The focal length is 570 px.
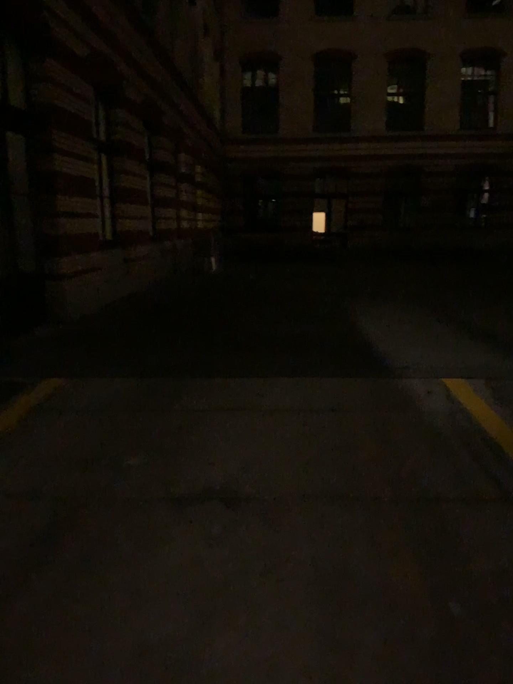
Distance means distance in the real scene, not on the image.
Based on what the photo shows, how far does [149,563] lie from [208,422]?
147 cm

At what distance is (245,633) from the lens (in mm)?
1975

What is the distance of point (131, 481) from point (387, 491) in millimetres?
1335

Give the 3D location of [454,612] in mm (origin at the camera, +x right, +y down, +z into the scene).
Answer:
(724, 1010, 2074)

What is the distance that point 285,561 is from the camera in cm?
235

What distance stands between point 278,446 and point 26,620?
5.58 feet

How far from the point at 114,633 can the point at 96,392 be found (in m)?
2.53

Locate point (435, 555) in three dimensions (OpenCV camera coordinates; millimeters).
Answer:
(754, 927, 2385)

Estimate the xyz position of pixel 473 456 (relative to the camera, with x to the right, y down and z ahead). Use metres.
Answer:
(1.24, 0.70, 3.25)

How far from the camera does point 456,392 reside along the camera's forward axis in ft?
13.8

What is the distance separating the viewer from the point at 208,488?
2.92 meters

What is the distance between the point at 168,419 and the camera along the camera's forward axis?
12.5 ft

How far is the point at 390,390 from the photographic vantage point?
4344 millimetres

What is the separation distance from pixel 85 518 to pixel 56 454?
77cm

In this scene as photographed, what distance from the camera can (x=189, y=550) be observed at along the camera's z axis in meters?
2.42

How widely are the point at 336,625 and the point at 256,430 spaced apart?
1.70 meters

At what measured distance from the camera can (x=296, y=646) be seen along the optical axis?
1.92 metres

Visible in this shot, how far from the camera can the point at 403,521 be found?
2.63 metres
